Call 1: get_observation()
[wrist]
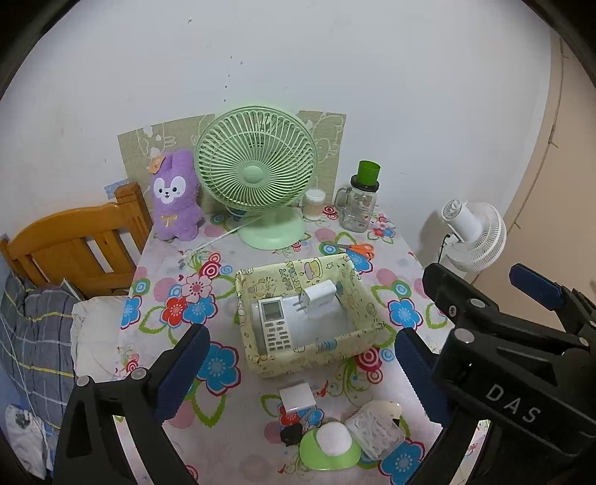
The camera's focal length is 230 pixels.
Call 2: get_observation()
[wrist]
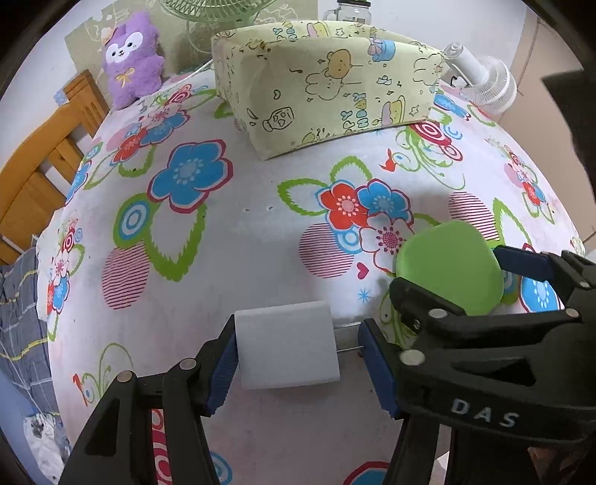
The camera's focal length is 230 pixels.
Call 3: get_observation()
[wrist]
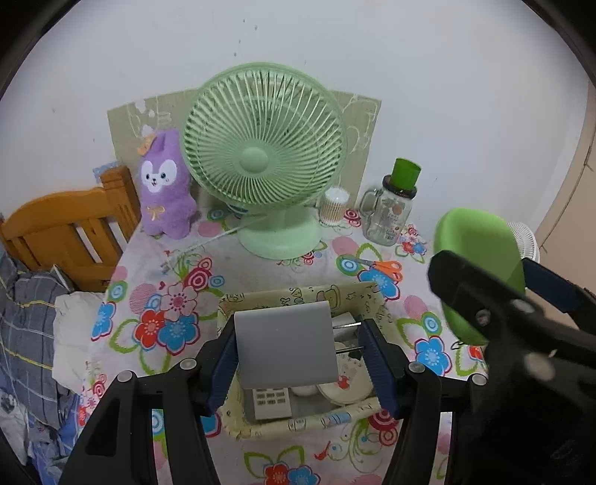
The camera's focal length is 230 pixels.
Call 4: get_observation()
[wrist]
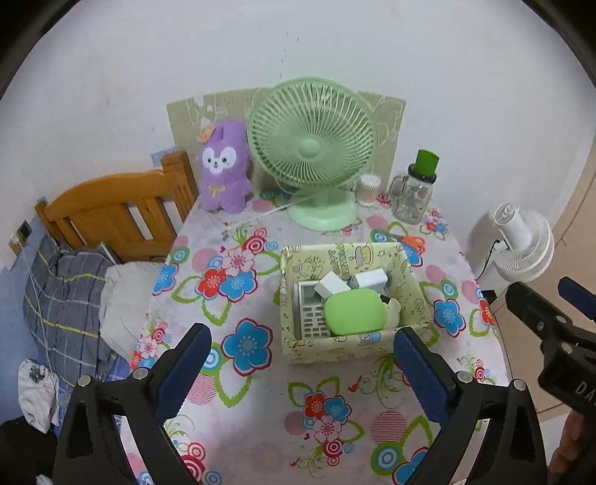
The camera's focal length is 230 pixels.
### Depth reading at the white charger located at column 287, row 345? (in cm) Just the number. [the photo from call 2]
9.5

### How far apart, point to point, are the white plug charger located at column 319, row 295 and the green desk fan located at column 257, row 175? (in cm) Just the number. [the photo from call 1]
22.6

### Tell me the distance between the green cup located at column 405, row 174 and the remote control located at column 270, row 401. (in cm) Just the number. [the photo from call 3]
41.9

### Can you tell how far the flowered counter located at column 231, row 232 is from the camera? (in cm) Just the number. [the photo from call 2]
15.0

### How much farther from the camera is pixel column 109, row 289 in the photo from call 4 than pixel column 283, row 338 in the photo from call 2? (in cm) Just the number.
44.0

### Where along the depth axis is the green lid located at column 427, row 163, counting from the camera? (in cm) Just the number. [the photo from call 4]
41.3

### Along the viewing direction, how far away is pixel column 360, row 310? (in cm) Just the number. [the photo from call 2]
12.7

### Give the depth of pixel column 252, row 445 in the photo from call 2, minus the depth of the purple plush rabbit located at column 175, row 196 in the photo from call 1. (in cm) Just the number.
-36.8

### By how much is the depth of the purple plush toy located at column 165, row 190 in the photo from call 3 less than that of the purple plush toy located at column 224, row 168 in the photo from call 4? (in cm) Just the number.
10.6

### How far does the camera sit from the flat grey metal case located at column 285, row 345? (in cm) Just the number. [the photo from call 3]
9.7

